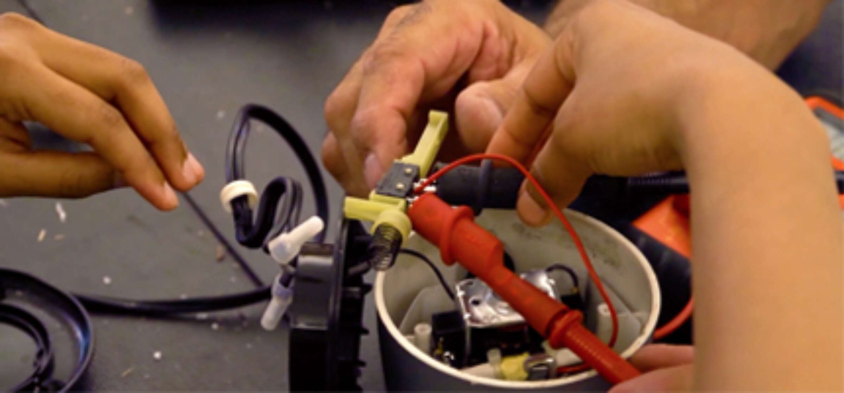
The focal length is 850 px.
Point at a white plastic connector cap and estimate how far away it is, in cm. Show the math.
Position in the image: (277, 305)
Opposite edges: (267, 330), (280, 275)
Span in pixels = sqrt((280 - 267)**2 + (330 - 275)**2) = 57 px
Real span ~ 2.4 cm
Distance = focal length * real span / span in pixels = 850 * 2.4 / 57 = 35.8 cm
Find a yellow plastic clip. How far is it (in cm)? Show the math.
Position in the image: (393, 204)
Opposite edges: (369, 220), (447, 114)
Span in pixels = sqrt((447 - 369)**2 + (220 - 114)**2) = 132 px
Real span ~ 4.9 cm
Distance = focal length * real span / span in pixels = 850 * 4.9 / 132 = 31.6 cm
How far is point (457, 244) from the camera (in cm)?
31.3
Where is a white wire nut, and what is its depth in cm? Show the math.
Position in the image: (294, 240)
Opposite edges: (272, 256), (322, 219)
Span in pixels = sqrt((322 - 272)**2 + (256 - 219)**2) = 62 px
Real span ~ 2.5 cm
Distance = focal length * real span / span in pixels = 850 * 2.5 / 62 = 34.3 cm
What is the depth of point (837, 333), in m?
0.22
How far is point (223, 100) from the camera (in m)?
0.52
